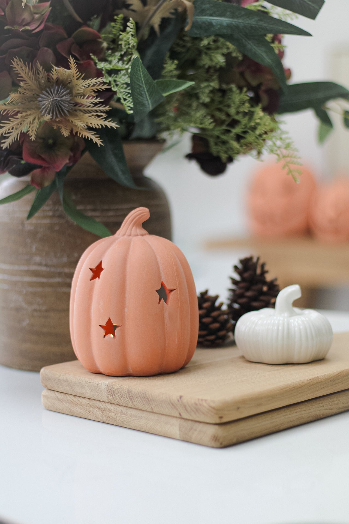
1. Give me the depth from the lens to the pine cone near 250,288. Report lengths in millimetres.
936
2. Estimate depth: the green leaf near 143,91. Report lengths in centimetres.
75.3
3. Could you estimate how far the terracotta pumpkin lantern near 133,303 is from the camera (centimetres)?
72.6
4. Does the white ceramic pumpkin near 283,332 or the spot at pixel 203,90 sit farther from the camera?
spot at pixel 203,90
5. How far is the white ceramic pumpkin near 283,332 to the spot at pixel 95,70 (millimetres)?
293
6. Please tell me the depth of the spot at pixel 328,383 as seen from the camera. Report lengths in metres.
0.715
